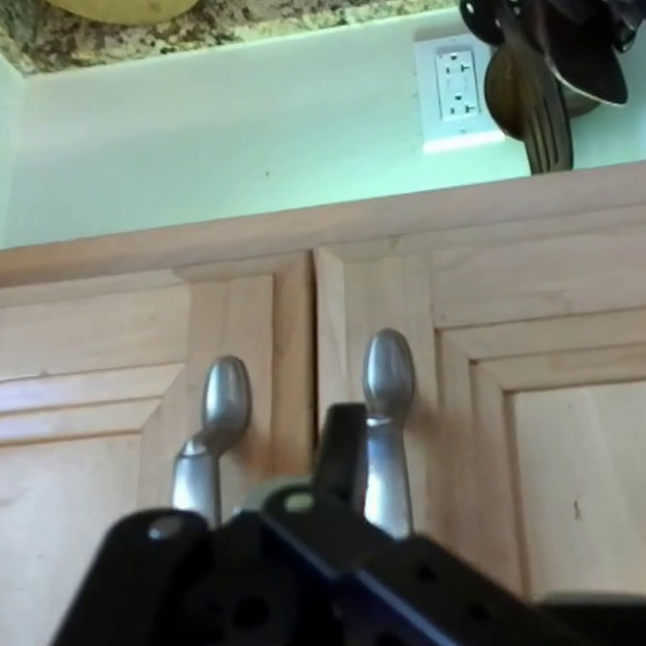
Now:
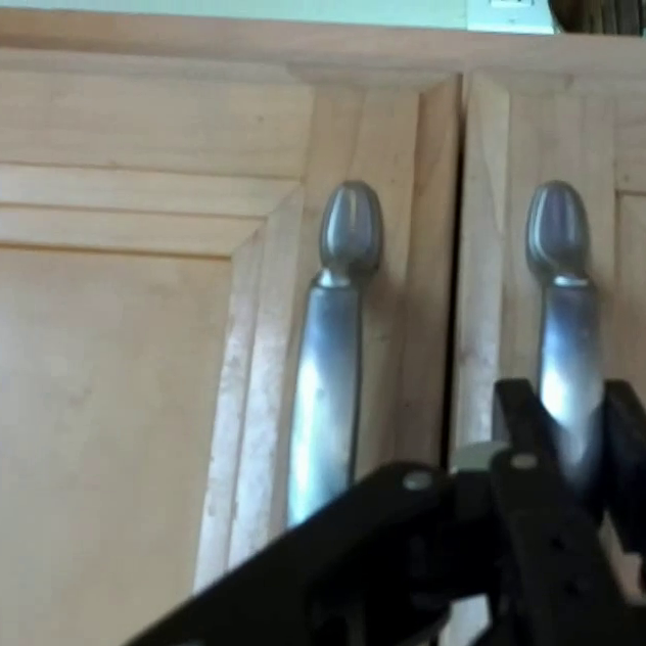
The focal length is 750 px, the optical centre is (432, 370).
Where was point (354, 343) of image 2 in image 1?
[211, 497]
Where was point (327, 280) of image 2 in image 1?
[190, 450]
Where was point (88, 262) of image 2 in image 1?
[36, 451]
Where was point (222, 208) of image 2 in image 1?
[130, 392]
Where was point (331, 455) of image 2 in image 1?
hidden
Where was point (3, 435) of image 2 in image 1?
out of view
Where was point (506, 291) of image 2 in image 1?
hidden
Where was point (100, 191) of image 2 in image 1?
[38, 394]
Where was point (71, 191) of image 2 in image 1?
[17, 398]
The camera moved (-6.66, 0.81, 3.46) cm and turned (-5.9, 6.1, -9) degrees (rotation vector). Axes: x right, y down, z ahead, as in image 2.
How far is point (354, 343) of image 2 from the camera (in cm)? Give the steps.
In image 1: (211, 497)
Lens distortion: small
Without the rotation = (211, 497) rotated by (5.9, -6.1, 9) degrees = (112, 379)
Shift in x = 112 − 354 = -242 px
Pixels from centre = 112 − 432 = -320 px
Depth = (focal length × move right − pixels from centre × move ahead) / shift = (750 × (-6.66) − (-320) × 3.46) / (-242) = (-4995 − (-1107.2)) / (-242) = -3887.8 / (-242) = 16.1 cm
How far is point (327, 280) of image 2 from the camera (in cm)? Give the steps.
In image 1: (190, 450)
Lens distortion: small
Without the rotation = (190, 450) rotated by (5.9, -6.1, 9) degrees = (96, 328)
Shift in x = 96 − 327 = -231 px
Pixels from centre = 96 − 432 = -336 px
Depth = (focal length × move right − pixels from centre × move ahead) / shift = (750 × (-6.66) − (-336) × 3.46) / (-231) = (-4995 − (-1162.56)) / (-231) = -3832.44 / (-231) = 16.6 cm
